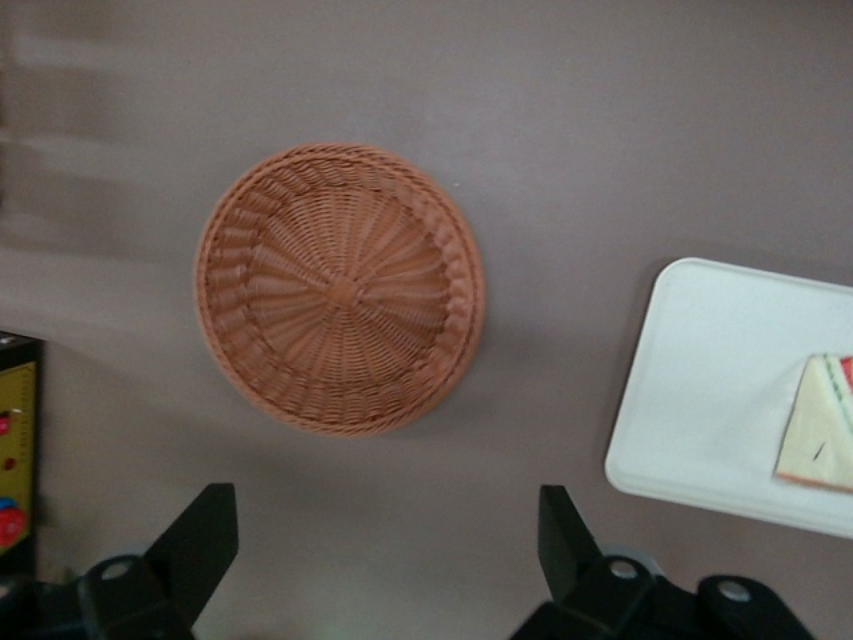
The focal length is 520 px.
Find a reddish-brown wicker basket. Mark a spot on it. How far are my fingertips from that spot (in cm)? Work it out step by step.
Where the fingertips would meet: at (391, 492), depth ≈ 16.3 cm
Reddish-brown wicker basket: at (341, 303), depth ≈ 55.7 cm
Ahead = object depth - fingertip depth = 55.7 - 16.3 = 39.4 cm
Right of the fingertips ≈ -8.3 cm
Down from the fingertips ≈ -7.8 cm
Distance = √(ahead² + right² + down²) = √(39.4² + (-8.3)² + (-7.8)²) = 41.0 cm
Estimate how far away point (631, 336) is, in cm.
55.1
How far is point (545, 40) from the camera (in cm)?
50.2
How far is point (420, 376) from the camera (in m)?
0.548
